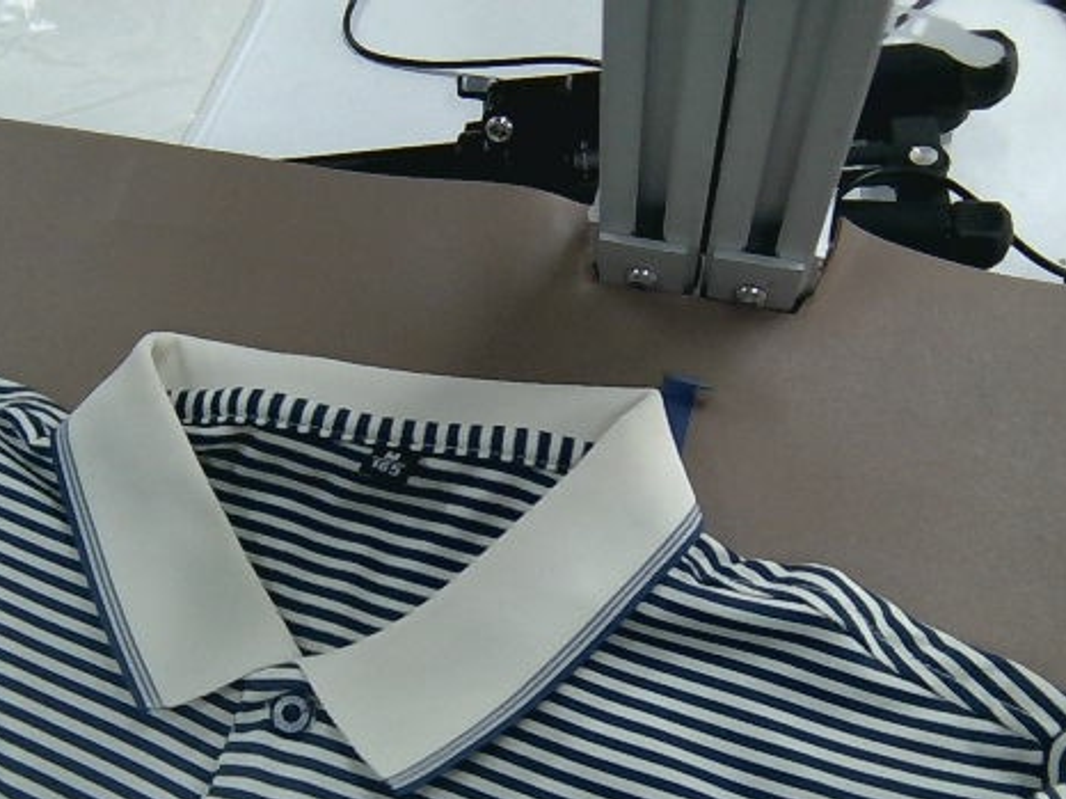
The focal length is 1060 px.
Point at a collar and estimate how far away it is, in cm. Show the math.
Position in the image: (424, 687)
Opposite edges: (78, 539), (632, 603)
Apparent span = sqrt((632 - 78)^2 + (603 - 539)^2) = 558 px
Physical span ≈ 16.0 cm
Depth = focal length * physical span / apparent span = 1060 * 16.0 / 558 = 30.4 cm
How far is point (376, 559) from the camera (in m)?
0.309
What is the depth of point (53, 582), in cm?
30.8
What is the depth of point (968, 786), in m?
0.268
